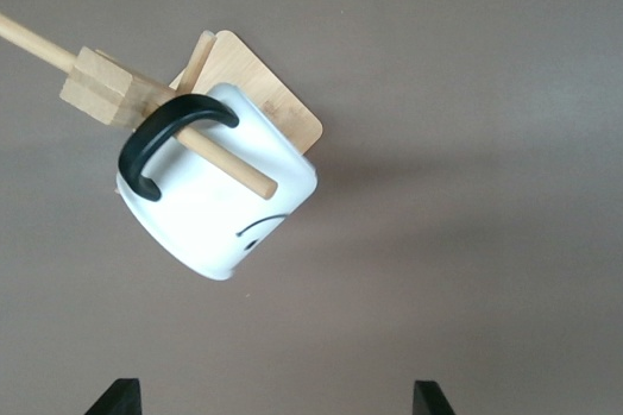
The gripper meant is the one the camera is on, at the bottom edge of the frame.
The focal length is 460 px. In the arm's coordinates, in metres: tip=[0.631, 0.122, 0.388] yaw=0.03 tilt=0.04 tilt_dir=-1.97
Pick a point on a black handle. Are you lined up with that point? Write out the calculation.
Black handle: pixel (190, 107)
Where the gripper would land: (304, 242)
Error right in the image ≈ -0.043 m
Error up in the image ≈ 0.113 m
Image right, in the arm's axes = (cos(yaw), sin(yaw)) = (cos(0.03), sin(0.03)) = (1.000, 0.030)
Image up, in the arm's axes = (-sin(yaw), cos(yaw)) = (-0.030, 1.000)
Move = error right * image right + error up * image up = -0.043 * (1.000, 0.030) + 0.113 * (-0.030, 1.000) = (-0.046, 0.112) m
New position = tip + move = (0.631, 0.122) + (-0.046, 0.112) = (0.585, 0.234) m
Distance to move = sqrt((-0.046)^2 + 0.112^2) = 0.121 m
Lined up (within 0.02 m)? 0.121 >= 0.02, so no
